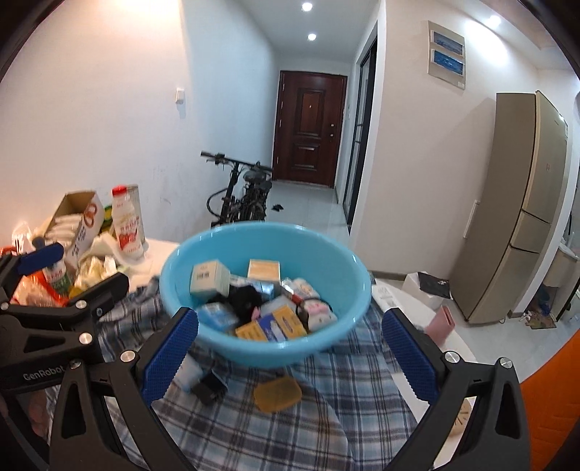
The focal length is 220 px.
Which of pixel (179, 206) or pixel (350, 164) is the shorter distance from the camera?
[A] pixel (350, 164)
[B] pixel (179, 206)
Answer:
B
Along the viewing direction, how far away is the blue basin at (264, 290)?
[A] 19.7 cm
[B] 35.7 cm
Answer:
B
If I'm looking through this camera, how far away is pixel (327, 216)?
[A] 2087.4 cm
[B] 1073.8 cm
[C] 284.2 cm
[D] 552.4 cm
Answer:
C
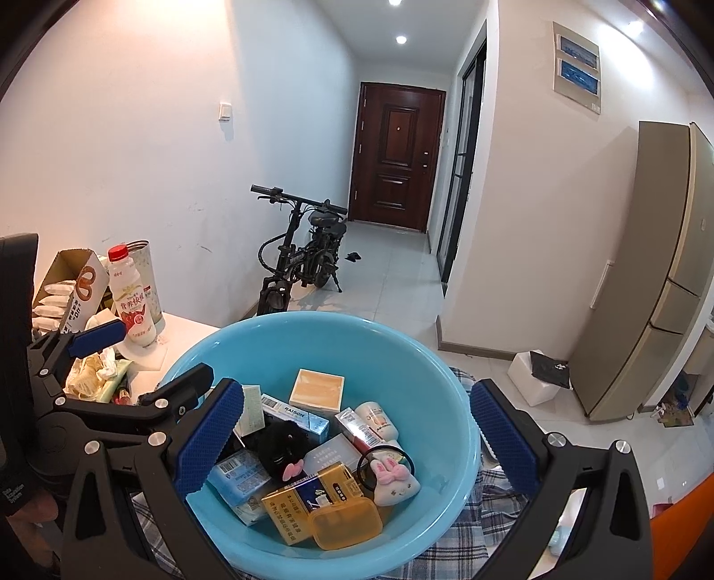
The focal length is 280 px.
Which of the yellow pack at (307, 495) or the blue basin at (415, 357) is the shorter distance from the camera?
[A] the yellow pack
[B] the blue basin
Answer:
A
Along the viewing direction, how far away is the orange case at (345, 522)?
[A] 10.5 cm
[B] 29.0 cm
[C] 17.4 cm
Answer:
C
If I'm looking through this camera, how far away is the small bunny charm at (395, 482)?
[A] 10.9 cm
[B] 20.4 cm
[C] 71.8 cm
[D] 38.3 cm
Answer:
B
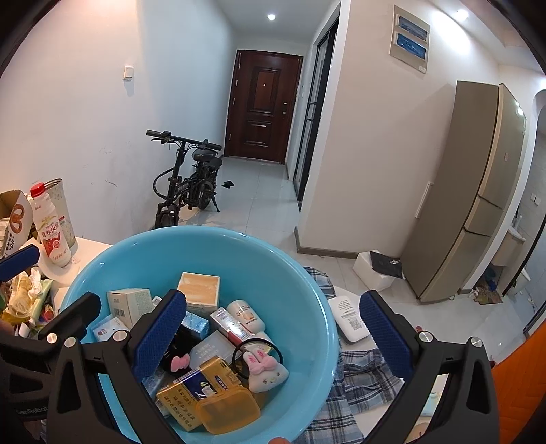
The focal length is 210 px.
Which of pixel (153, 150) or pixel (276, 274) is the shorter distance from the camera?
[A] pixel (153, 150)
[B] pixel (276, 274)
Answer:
B
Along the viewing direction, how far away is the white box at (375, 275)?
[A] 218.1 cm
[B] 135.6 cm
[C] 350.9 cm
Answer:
B
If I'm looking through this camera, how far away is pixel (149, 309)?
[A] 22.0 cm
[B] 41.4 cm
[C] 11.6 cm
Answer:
A
